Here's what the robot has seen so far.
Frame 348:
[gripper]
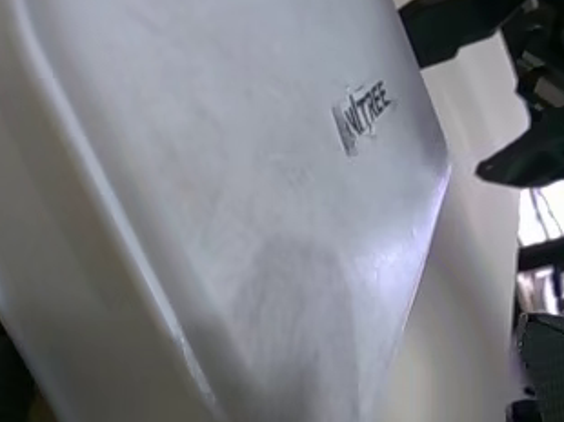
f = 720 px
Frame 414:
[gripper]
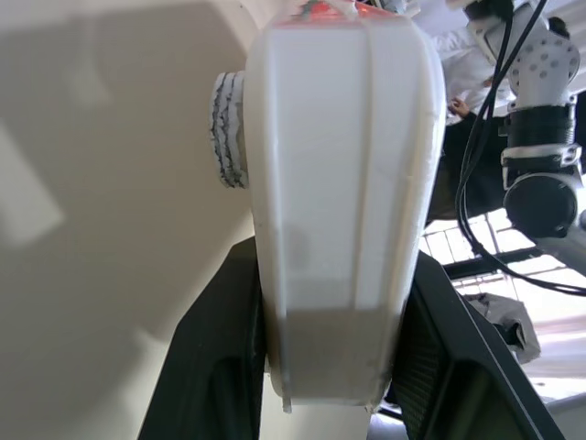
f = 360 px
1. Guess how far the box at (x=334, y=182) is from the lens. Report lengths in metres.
Approx. 0.059 m
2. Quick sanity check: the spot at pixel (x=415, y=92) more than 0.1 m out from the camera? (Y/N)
N
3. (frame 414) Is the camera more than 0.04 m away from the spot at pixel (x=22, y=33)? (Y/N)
Y
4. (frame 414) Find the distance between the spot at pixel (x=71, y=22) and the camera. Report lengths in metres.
Approx. 0.101 m
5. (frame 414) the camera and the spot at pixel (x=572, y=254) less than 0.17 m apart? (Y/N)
N
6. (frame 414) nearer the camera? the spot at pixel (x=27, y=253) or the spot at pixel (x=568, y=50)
The spot at pixel (x=27, y=253)
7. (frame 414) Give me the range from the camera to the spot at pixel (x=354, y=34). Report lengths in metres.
Approx. 0.058 m
